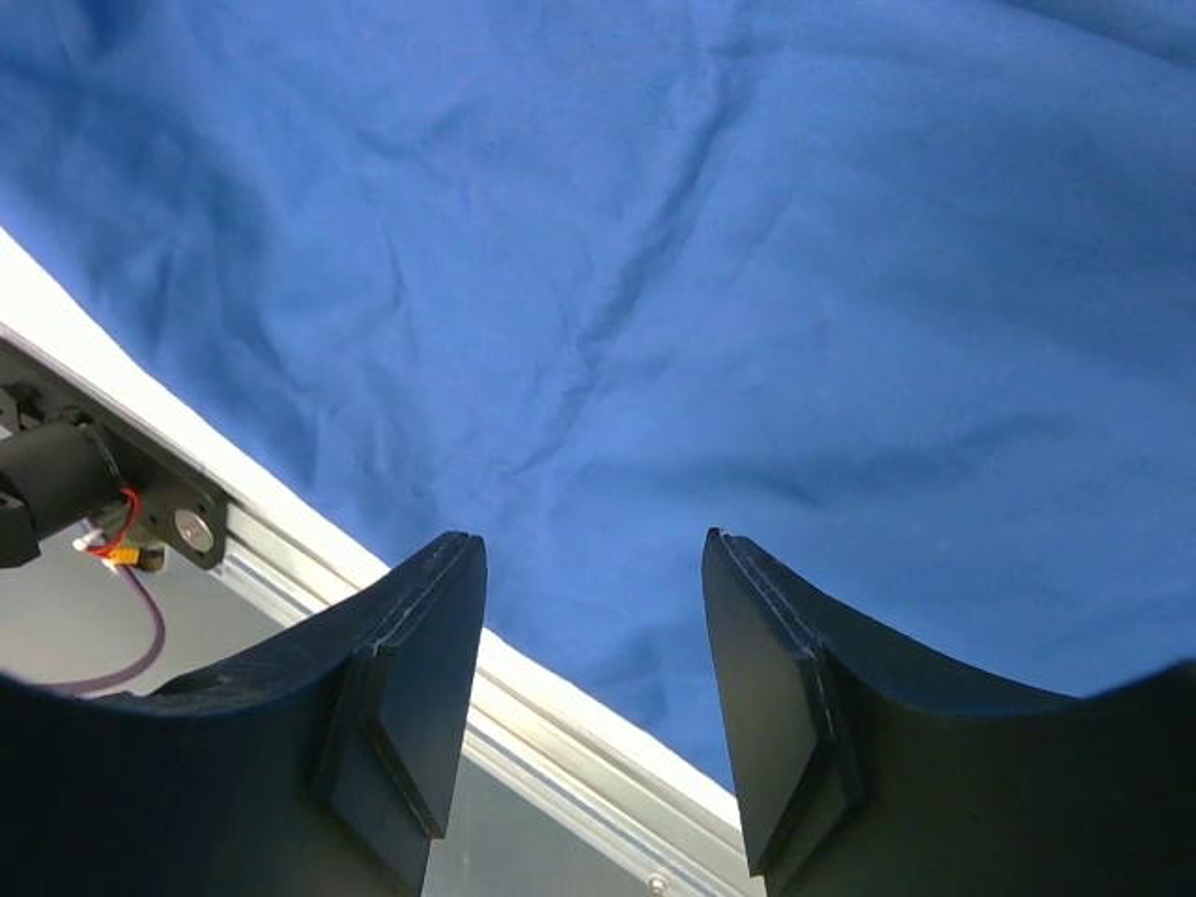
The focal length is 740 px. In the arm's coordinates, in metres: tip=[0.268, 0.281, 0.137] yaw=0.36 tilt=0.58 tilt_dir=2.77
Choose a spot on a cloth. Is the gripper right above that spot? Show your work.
Cloth: pixel (748, 281)
Where the gripper would land: (745, 345)
Offset right in the image ≈ -0.001 m
Offset up in the image ≈ 0.022 m
Image right, in the arm's axes = (cos(yaw), sin(yaw)) = (cos(0.36), sin(0.36)) = (0.936, 0.352)
Image up, in the arm's axes = (-sin(yaw), cos(yaw)) = (-0.352, 0.936)
Move = offset right * image right + offset up * image up = -0.001 * (0.936, 0.352) + 0.022 * (-0.352, 0.936) = (-0.009, 0.020) m
New position = tip + move = (0.268, 0.281) + (-0.009, 0.020) = (0.259, 0.301) m
Distance to move = sqrt((-0.009)^2 + 0.020^2) = 0.022 m
Lined up (within 0.02 m)? 0.022 >= 0.02, so no
